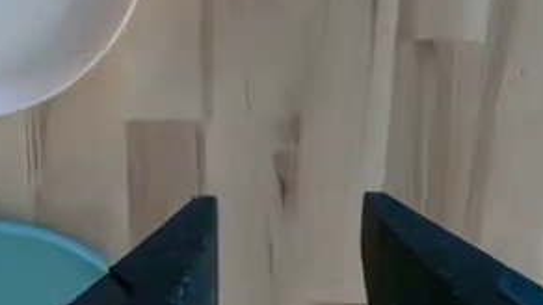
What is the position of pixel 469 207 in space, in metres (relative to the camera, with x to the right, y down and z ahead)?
(0.103, 0.028, 0.324)

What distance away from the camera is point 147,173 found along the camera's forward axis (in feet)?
1.015

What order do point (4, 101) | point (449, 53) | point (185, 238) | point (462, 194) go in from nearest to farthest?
1. point (185, 238)
2. point (4, 101)
3. point (449, 53)
4. point (462, 194)

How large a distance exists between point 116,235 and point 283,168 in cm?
9.6

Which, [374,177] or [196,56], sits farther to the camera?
[374,177]

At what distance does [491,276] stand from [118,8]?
9.10 inches

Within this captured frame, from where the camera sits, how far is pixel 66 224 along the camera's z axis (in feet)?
1.034

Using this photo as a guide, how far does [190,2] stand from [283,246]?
0.136m

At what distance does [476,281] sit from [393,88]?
0.775 ft

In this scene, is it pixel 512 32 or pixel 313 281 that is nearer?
pixel 512 32

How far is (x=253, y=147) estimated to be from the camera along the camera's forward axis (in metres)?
0.308

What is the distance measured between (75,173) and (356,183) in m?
0.145

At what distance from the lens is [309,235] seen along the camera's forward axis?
324 mm

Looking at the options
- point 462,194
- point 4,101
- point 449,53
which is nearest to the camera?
point 4,101

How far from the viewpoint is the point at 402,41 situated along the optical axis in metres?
0.296

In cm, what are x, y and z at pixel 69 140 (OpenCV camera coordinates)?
(-10.3, -0.6, 30.2)

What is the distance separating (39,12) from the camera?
28.0 cm

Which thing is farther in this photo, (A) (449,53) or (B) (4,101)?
(A) (449,53)

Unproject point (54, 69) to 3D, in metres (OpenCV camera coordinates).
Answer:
(-0.103, -0.039, 0.279)

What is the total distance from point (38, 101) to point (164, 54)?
64 mm

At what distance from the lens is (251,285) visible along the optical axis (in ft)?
1.088

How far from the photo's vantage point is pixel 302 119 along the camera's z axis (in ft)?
1.002

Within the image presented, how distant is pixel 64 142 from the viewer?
302 millimetres
